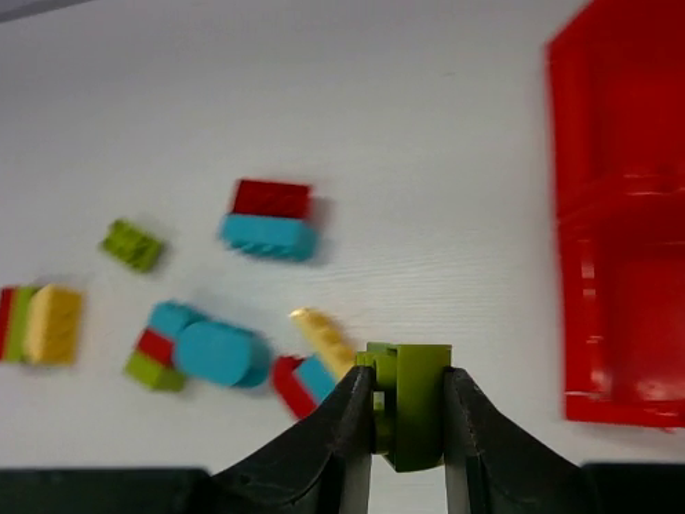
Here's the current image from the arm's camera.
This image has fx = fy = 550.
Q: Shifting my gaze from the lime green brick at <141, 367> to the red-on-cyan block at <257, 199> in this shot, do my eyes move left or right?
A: right
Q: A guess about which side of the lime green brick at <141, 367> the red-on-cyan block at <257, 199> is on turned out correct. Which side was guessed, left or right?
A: right
